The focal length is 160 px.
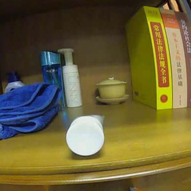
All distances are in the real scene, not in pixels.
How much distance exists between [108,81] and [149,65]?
0.377ft

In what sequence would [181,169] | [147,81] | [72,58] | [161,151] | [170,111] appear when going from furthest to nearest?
[72,58]
[147,81]
[170,111]
[161,151]
[181,169]

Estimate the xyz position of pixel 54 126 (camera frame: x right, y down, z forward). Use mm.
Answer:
(-68, 57, 263)

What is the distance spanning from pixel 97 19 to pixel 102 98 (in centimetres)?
28.9

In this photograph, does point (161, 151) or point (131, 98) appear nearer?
point (161, 151)

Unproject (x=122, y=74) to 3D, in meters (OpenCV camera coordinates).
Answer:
(0.078, -0.071, 0.480)

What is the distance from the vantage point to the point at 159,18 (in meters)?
0.31

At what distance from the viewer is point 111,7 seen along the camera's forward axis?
463mm

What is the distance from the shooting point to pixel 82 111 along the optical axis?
0.37m

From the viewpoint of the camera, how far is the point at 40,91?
0.987ft

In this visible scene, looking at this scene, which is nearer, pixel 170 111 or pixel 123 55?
pixel 170 111

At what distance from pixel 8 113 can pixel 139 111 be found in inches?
9.51

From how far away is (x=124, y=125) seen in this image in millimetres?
237

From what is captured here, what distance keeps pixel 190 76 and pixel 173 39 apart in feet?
0.32

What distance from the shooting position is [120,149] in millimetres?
160

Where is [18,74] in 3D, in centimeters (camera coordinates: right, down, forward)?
(-22.2, -7.8, 44.3)

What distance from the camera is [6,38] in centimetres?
44.7

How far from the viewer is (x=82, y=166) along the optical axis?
134mm

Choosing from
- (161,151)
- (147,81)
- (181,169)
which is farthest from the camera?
(147,81)

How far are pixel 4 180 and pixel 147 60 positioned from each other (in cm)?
35.4

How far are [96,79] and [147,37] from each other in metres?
0.21

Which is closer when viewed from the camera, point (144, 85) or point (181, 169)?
point (181, 169)

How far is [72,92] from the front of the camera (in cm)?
43.0
